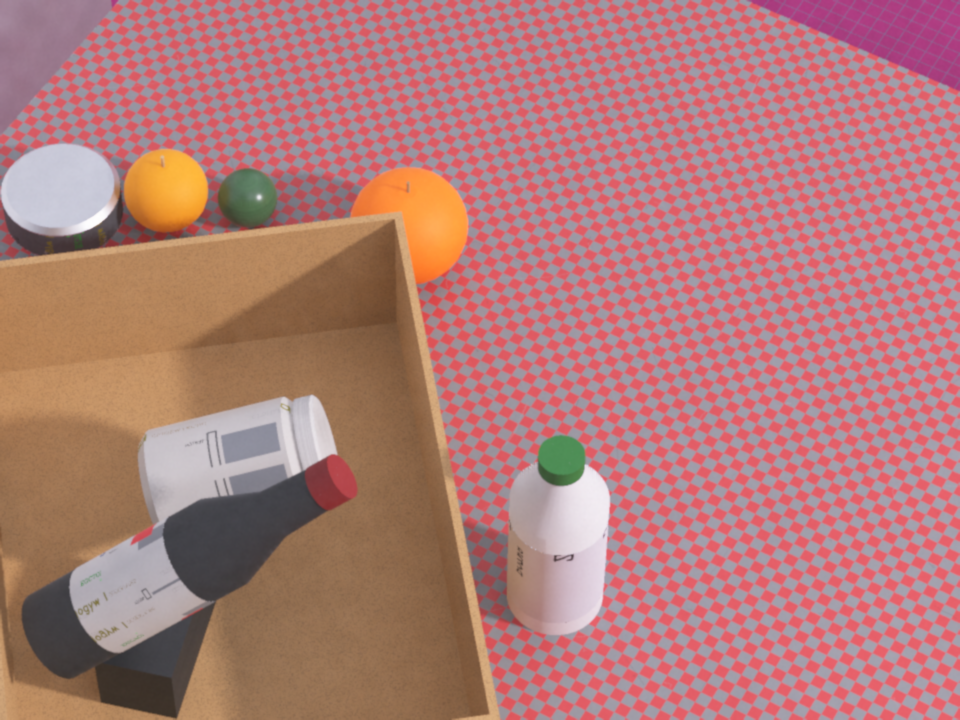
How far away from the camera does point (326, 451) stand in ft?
6.83

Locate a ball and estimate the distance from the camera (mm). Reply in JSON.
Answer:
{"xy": [247, 197], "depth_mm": 2303}

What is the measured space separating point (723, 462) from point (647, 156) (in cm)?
27.5

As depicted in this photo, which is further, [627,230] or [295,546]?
[627,230]

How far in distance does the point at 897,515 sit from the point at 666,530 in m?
0.16

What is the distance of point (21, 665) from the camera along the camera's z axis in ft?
6.94

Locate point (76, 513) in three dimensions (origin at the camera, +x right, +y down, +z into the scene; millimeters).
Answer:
(-272, 104, 2186)

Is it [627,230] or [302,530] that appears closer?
[302,530]

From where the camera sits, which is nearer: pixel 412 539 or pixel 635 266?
pixel 412 539

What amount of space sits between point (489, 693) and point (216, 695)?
221 mm

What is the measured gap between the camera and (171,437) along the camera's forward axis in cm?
207.5

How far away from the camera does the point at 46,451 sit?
221.5 cm

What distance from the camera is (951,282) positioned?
2.31 metres

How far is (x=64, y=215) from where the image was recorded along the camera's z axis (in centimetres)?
229.6

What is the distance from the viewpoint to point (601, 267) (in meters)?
2.32

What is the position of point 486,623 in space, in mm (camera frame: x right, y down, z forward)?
(4, 174, 2141)

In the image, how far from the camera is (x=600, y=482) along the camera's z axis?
6.760 ft

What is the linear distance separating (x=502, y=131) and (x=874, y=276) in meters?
0.30
